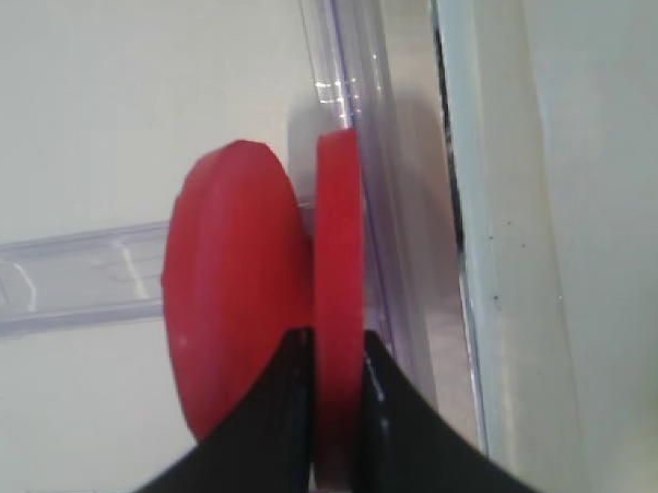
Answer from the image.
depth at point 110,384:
0.211 metres.
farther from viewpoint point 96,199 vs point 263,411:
Point 96,199.
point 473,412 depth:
0.187 metres.
